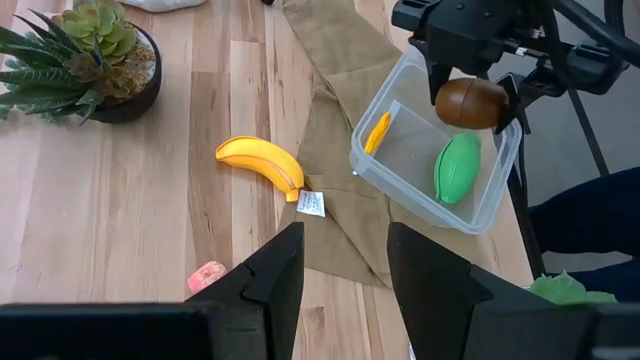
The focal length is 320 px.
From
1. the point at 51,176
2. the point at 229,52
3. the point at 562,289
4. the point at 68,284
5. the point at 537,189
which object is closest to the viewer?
the point at 562,289

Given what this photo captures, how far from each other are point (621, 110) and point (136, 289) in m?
2.68

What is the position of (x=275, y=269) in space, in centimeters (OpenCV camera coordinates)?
(-1.0, 1.9, 7.1)

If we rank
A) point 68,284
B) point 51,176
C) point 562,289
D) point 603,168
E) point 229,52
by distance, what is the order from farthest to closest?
1. point 603,168
2. point 229,52
3. point 51,176
4. point 68,284
5. point 562,289

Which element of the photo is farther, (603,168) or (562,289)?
(603,168)

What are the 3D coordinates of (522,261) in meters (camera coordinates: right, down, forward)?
(0.254, 0.100, 0.407)

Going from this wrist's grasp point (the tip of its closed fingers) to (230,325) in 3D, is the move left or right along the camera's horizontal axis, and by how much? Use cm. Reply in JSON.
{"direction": "left", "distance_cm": 2.2}

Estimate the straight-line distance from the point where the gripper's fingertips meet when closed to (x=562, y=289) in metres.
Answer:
0.21

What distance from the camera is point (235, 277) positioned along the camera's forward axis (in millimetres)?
67

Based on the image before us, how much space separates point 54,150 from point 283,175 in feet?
0.73

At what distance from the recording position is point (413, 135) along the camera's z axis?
0.42 metres

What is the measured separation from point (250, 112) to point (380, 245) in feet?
0.69

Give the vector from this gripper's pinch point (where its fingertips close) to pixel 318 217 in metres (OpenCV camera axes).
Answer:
(-0.014, 0.019, 0.245)

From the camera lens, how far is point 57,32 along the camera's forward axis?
0.807 feet

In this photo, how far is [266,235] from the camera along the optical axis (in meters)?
0.34

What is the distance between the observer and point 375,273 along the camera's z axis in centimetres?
34.6

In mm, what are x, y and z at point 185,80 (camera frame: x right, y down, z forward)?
(-156, -117, 369)

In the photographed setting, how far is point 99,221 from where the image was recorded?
301 millimetres

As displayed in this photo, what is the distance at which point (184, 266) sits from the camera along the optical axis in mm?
307

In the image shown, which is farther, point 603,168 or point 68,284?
point 603,168

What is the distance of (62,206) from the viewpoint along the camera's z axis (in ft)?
0.98

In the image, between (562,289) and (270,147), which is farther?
(270,147)

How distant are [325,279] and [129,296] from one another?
0.18 m

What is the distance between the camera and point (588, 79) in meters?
0.23

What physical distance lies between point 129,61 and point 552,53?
34.7 centimetres

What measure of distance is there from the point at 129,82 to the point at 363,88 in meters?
0.27

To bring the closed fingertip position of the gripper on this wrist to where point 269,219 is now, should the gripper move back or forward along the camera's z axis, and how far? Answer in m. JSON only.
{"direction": "forward", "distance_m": 0.232}
